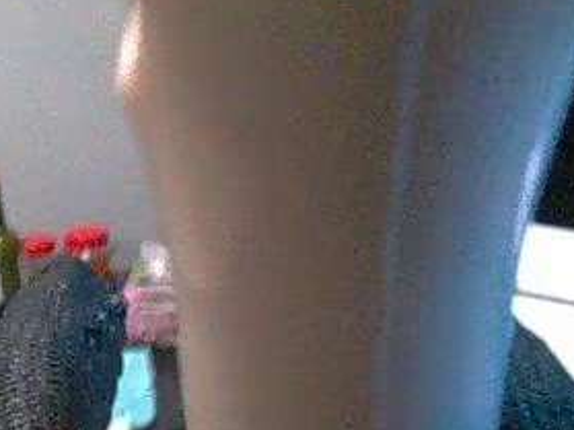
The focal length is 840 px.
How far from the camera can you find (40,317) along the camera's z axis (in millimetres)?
81

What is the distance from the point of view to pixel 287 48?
0.077 m

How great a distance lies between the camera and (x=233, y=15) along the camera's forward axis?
0.251 ft

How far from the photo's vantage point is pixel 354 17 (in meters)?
0.075
